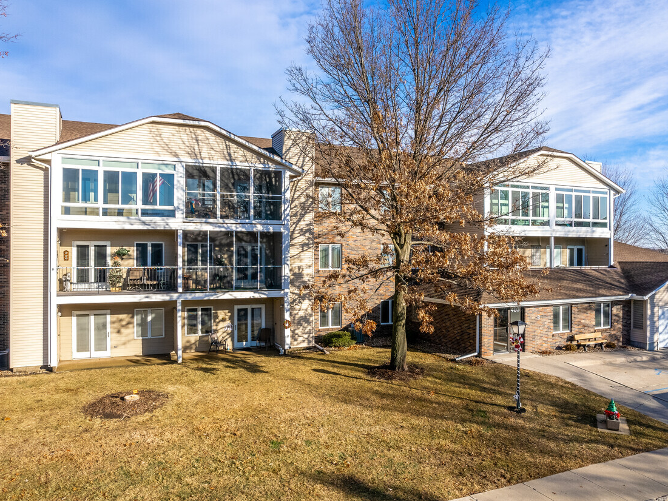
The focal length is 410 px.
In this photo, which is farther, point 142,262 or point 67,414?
point 142,262

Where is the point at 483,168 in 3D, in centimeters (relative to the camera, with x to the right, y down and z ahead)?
(525, -287, 1453)

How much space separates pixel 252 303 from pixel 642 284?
749 inches

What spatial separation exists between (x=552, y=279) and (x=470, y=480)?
15244 mm

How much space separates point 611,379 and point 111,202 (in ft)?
61.3

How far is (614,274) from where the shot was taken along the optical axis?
2211cm

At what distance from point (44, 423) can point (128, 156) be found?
30.0 ft

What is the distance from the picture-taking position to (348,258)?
42.9ft

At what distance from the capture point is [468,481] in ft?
24.5

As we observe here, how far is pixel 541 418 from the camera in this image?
35.3ft

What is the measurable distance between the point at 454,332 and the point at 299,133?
36.5 feet

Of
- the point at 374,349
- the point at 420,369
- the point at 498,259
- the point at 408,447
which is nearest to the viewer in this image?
the point at 408,447

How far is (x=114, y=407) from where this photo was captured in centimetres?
1043

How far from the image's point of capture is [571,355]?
57.9ft

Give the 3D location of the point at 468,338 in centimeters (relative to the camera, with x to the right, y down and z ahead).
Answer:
(561, 368, 1727)

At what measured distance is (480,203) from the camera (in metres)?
19.9

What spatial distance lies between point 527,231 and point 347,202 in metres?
12.2

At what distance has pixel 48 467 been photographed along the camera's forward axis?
7.43 meters

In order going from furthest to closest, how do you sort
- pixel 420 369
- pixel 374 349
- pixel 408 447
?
pixel 374 349, pixel 420 369, pixel 408 447

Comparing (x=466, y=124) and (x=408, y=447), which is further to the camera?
(x=466, y=124)

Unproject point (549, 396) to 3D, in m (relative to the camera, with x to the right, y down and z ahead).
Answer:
(6.46, 4.37, 12.43)

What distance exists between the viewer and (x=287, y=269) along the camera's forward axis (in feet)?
55.4

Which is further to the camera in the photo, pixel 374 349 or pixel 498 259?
pixel 374 349
